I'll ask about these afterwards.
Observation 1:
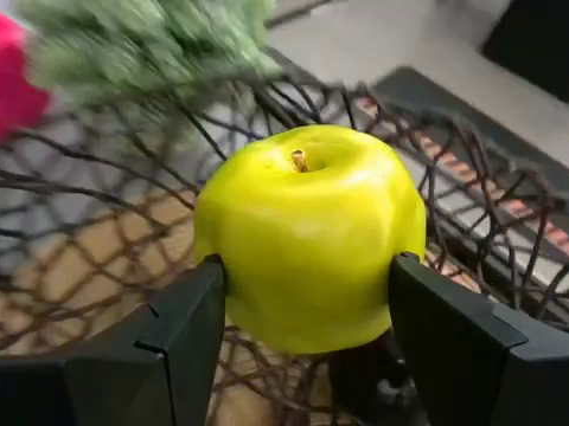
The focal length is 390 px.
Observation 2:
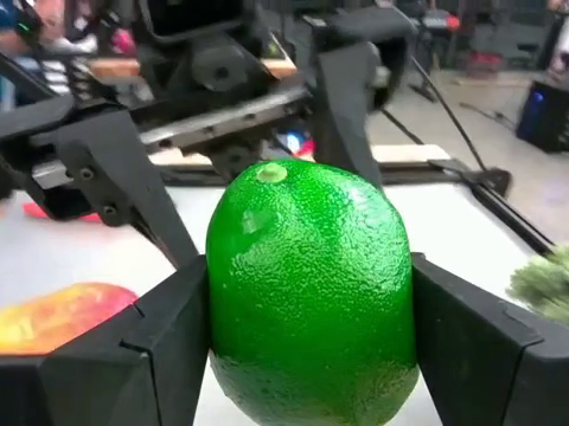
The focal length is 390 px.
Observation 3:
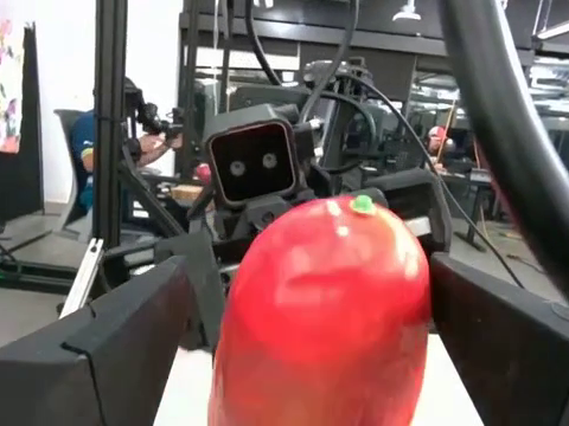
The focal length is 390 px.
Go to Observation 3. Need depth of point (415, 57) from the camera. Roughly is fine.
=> About 465 centimetres.
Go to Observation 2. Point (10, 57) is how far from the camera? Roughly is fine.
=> About 47 centimetres.
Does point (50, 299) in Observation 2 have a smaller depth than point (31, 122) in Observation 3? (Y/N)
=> Y.
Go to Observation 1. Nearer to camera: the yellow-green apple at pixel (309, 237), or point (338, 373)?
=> The yellow-green apple at pixel (309, 237).
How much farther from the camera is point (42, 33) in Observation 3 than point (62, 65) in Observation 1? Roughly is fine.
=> 314 centimetres.
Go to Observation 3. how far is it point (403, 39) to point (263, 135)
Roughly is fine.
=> About 511 centimetres.
